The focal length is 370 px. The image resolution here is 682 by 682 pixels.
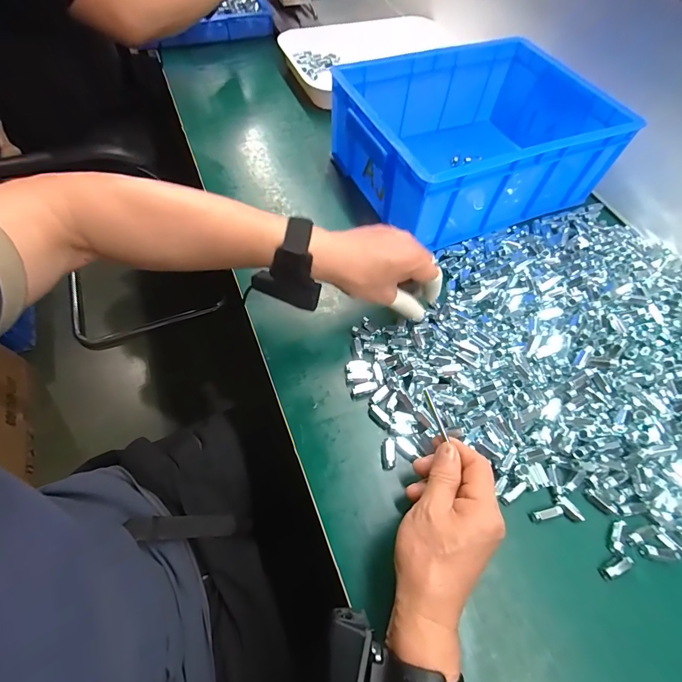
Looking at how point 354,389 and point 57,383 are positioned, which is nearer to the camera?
point 354,389

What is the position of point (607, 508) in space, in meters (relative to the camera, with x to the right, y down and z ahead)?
(0.251, 0.157, 0.352)

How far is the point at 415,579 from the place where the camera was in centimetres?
26.4

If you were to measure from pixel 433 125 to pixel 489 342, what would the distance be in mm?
440

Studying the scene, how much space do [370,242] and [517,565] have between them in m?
0.321

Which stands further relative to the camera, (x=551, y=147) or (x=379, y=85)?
(x=379, y=85)

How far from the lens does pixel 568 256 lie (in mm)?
483

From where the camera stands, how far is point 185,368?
1251 mm

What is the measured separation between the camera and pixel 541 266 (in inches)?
18.76

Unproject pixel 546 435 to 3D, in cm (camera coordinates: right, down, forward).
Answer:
(20.5, 9.4, 37.4)

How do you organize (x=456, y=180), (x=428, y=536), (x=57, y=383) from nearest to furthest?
(x=428, y=536) < (x=456, y=180) < (x=57, y=383)

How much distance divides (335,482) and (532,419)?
20.9 cm

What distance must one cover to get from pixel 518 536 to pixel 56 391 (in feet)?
4.419

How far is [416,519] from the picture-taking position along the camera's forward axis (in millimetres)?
285

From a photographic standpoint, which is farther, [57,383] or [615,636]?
[57,383]

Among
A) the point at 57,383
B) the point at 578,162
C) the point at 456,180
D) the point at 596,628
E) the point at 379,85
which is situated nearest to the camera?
the point at 596,628

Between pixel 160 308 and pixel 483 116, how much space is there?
3.635ft

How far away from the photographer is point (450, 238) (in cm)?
51.2

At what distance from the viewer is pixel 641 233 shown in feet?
1.784

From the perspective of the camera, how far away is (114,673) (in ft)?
0.857

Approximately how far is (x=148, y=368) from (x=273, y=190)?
92.9 cm

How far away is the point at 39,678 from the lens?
21.1cm

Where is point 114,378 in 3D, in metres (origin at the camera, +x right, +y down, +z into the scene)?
(-0.735, 0.122, 1.215)
